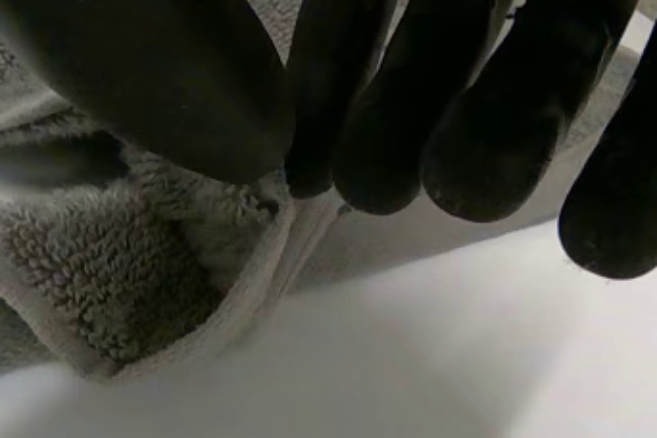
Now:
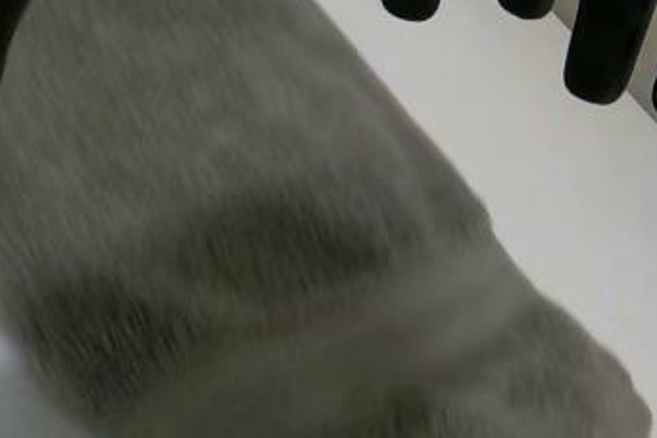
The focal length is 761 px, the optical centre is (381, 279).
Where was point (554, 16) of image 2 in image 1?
out of view
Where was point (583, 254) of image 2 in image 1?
out of view
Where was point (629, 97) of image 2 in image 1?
out of view
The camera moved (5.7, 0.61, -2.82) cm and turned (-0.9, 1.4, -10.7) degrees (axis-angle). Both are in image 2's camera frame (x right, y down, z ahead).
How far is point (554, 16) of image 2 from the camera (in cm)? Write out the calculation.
Same point in image 1: out of view, so can't triangulate
Depth by eye ≈ 66.0 cm
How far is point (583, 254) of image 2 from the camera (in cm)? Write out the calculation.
Same point in image 1: out of view, so can't triangulate
Depth by eye ≈ 40.1 cm
